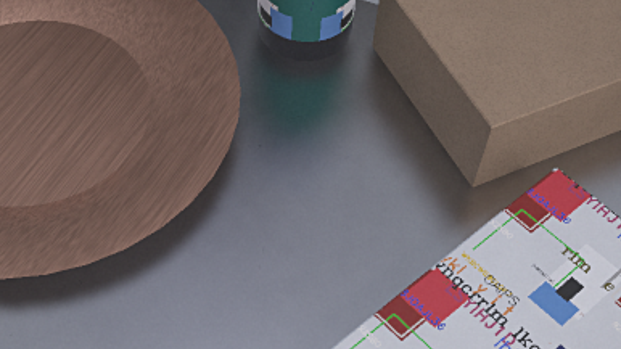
The real-world distance between the box near (554, 41) and the spot at pixel (49, 229) is approximately 26.4 centimetres.
The 3D distance between the spot at pixel (102, 8) and the spot at pixel (78, 29) comes to 1.8 centimetres.
Depth-wise, of the spot at pixel (50, 52) and the spot at pixel (49, 229), the nearer is the spot at pixel (49, 229).
